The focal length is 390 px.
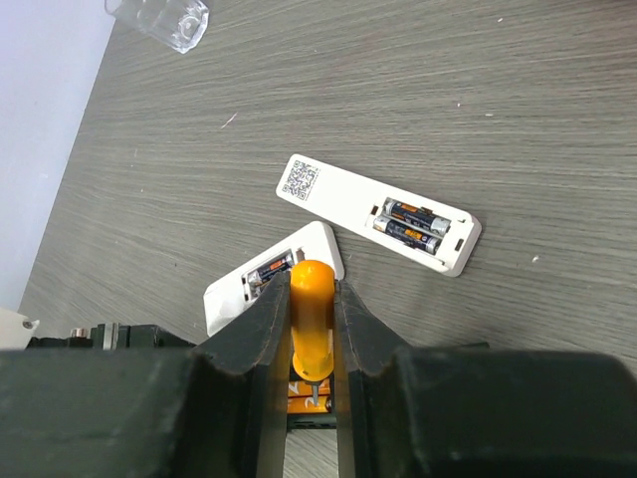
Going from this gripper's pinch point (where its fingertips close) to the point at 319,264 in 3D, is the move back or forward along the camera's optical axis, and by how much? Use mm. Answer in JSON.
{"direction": "back", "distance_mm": 19}

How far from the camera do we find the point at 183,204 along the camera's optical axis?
1.338 ft

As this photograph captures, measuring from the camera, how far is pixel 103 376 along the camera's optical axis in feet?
0.105

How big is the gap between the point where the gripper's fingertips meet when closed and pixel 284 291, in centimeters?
2.8

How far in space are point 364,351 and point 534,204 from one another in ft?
0.559

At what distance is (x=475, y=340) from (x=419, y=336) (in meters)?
0.032

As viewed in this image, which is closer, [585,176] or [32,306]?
[585,176]

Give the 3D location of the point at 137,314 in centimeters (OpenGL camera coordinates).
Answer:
(-19.4, -8.1, -41.3)

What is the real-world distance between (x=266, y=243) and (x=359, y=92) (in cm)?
14.0

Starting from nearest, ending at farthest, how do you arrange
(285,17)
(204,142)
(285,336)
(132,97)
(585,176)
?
1. (285,336)
2. (585,176)
3. (285,17)
4. (204,142)
5. (132,97)

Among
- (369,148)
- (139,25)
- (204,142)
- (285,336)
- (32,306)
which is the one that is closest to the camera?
(285,336)

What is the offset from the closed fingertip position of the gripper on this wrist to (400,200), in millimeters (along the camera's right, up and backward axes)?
(51, 41, -83)

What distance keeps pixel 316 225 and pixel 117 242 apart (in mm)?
323

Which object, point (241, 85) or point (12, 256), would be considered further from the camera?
point (12, 256)

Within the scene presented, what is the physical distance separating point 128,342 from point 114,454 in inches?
6.88

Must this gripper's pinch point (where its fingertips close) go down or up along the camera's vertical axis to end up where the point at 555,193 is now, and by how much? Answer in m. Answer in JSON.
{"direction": "up", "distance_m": 0.041}

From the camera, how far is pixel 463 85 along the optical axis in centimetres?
24.5

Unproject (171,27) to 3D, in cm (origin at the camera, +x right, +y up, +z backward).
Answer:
(-17.2, 24.5, -44.7)

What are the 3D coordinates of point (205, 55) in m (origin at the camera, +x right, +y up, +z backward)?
(-0.133, 0.214, -0.451)

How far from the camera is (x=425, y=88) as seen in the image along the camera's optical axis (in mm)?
262

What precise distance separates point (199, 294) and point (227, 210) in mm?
81

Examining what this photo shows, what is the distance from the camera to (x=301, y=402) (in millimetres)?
244

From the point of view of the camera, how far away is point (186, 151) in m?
0.428

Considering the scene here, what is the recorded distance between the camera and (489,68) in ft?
0.780

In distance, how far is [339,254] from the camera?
27.3 centimetres

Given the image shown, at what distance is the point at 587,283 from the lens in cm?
18.3

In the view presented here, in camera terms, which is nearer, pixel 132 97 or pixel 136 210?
pixel 136 210
